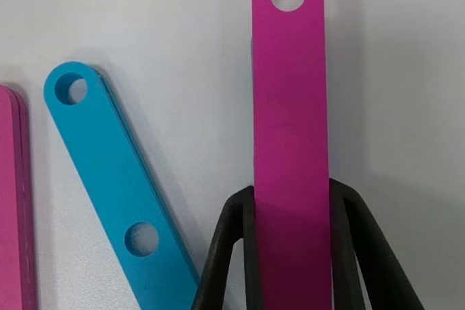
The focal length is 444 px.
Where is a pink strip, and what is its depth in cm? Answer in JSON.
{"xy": [289, 103], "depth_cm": 12.0}
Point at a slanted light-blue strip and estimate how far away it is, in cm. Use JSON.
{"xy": [116, 200], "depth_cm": 13.1}
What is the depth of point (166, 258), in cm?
12.8
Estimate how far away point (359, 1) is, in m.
0.137
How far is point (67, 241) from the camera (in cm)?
13.8
